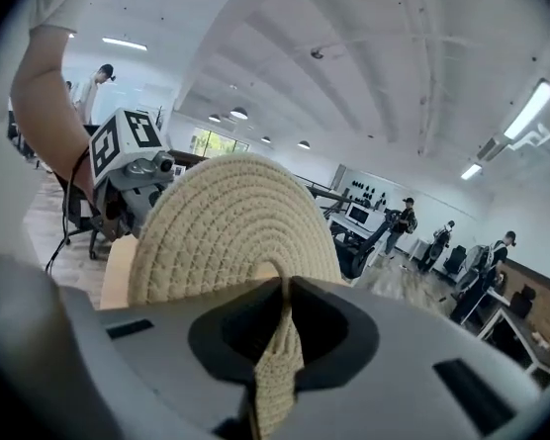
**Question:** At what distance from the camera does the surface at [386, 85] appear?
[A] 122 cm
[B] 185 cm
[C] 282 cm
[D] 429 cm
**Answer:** B

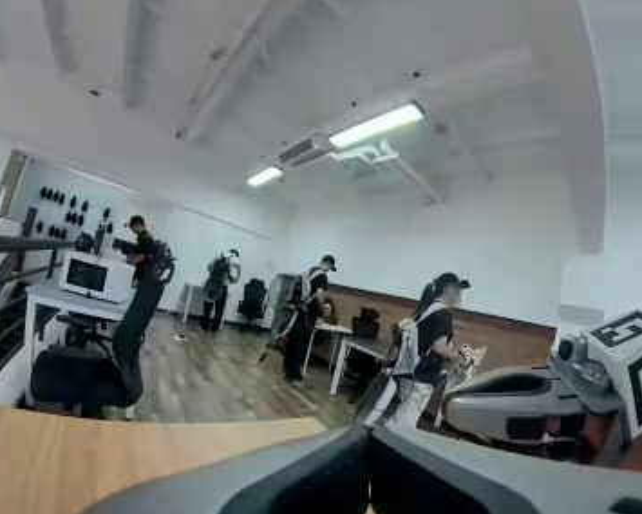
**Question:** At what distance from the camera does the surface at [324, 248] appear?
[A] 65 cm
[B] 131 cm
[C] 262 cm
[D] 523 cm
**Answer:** D

